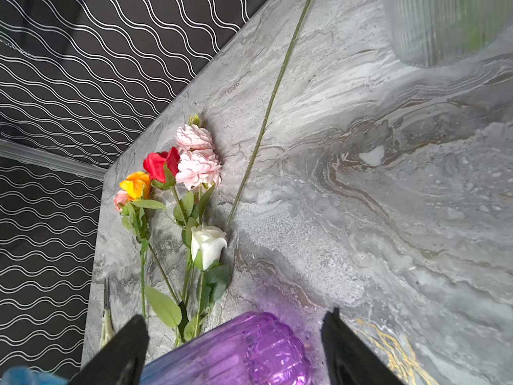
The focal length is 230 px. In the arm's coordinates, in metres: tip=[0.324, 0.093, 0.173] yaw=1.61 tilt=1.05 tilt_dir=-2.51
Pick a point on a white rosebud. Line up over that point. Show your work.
White rosebud: pixel (208, 236)
Spot straight below the gripper: (357, 302)
Error right in the picture ≈ -0.161 m
Error up in the picture ≈ 0.070 m
Picture right, in the arm's axes = (cos(yaw), sin(yaw)) = (cos(1.61), sin(1.61)) = (-0.039, 0.999)
Picture up, in the arm's axes = (-sin(yaw), cos(yaw)) = (-0.999, -0.039)
Move = error right × picture right + error up × picture up = -0.161 × (-0.039, 0.999) + 0.070 × (-0.999, -0.039) = (-0.064, -0.164) m
Goal = tip + move = (0.324, 0.093) + (-0.064, -0.164) = (0.260, -0.071) m
Length of the move = √((-0.064)² + (-0.164)²) = 0.176 m
Lined up to begin with (within 0.02 m)? 0.176 ≥ 0.02, so no
